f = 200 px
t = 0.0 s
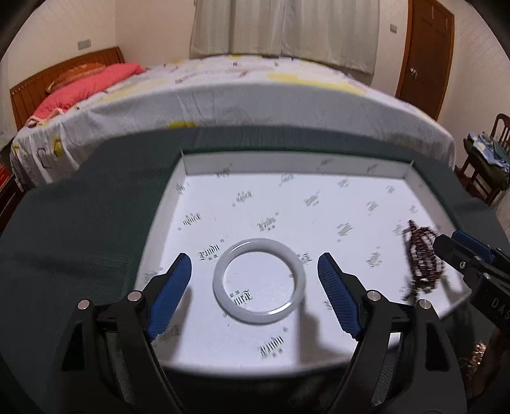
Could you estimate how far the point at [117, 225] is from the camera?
17.4 cm.
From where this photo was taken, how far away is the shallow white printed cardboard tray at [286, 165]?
23.0 cm.
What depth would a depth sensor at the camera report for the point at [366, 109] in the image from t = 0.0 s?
36.3 cm.
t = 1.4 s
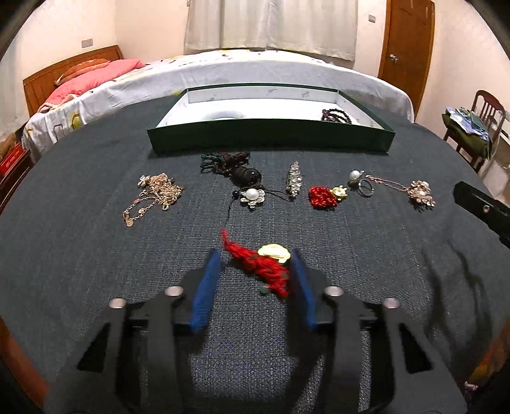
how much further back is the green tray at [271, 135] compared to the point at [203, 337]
12.4 cm.
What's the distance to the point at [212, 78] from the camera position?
50.7 cm.
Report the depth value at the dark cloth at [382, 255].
12.7 cm.
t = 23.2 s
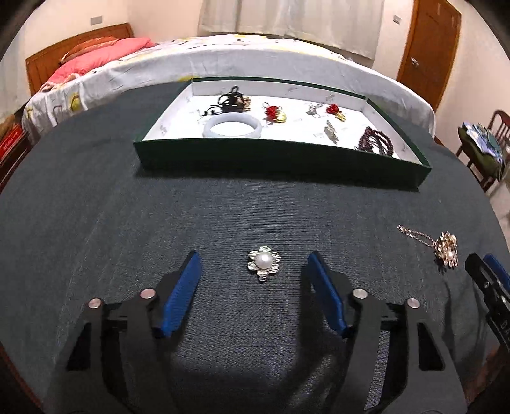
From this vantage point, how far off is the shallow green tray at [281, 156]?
16.2 cm.
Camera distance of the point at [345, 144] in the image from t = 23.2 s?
22.4 cm.
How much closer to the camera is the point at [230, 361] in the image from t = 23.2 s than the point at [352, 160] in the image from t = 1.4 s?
13.0 cm.
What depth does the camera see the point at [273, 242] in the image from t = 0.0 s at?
16.2 cm.
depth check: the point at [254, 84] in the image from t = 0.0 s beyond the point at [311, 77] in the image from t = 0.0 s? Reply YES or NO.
NO.
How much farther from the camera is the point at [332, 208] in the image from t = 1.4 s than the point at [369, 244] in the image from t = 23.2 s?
2.3 cm.
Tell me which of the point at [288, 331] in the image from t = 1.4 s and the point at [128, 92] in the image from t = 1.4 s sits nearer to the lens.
The point at [288, 331] in the image from t = 1.4 s.
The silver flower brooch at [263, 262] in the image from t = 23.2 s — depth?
11.8 cm.
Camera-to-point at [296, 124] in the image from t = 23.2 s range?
24.2 cm.
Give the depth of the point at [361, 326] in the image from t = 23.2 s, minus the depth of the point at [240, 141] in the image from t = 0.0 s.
-27.9 cm.
